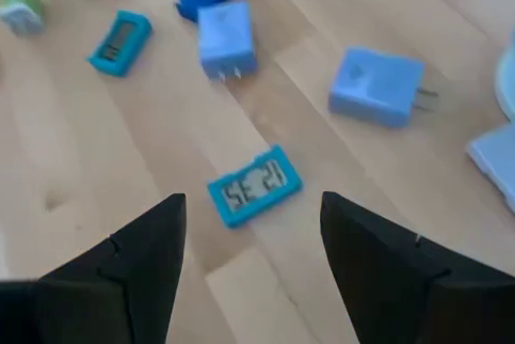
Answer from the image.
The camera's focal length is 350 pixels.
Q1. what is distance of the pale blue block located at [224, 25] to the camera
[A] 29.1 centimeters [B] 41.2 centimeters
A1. A

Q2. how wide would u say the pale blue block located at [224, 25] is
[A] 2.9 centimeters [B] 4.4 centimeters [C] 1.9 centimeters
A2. B

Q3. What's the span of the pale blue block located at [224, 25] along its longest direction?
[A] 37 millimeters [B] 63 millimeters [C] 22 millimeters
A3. B

